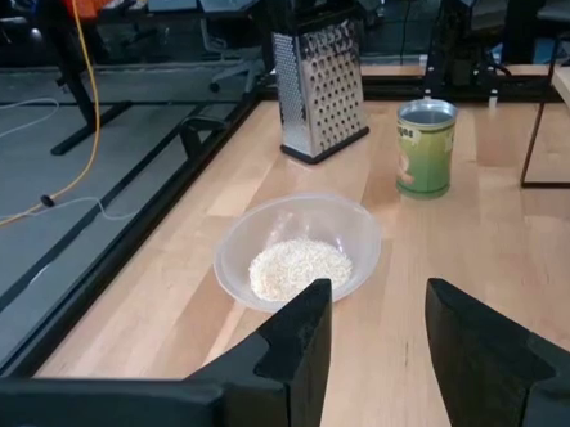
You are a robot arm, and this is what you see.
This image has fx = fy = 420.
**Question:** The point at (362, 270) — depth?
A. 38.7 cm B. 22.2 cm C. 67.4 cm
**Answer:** A

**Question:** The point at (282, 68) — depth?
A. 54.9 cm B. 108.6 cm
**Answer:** A

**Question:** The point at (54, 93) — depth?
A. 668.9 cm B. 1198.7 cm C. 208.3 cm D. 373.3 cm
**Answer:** D

